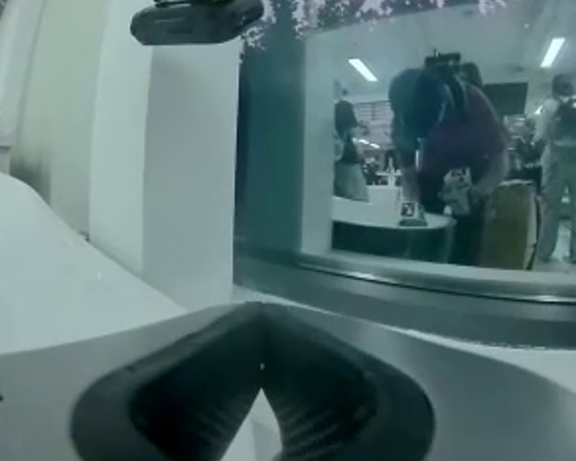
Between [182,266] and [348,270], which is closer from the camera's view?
[182,266]

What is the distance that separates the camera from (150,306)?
13.43 inches

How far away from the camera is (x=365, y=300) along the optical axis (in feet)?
1.753

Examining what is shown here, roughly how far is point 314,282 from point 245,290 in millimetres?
151

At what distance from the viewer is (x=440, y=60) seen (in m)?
0.516

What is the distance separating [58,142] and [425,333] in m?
1.293

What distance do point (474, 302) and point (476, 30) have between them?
51.2cm

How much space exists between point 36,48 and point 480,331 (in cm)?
224.0

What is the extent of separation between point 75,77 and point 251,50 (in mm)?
698

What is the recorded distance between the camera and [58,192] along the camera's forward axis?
95.5 cm

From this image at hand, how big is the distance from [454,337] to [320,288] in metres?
0.244

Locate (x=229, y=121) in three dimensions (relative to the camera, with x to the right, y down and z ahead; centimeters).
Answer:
(-11.1, -20.4, 53.4)

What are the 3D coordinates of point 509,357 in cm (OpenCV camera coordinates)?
(32.3, 20.3, 39.7)

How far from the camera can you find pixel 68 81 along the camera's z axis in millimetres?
889

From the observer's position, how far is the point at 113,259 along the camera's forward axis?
48.1 cm

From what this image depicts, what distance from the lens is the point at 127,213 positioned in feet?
1.447

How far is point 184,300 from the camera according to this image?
1.694 ft

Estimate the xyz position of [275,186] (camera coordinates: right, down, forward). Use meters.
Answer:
(-0.034, -0.117, 0.801)

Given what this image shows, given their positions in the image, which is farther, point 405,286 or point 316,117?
point 316,117

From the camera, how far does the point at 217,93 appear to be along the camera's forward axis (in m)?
0.494

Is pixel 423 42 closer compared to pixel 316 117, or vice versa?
pixel 423 42
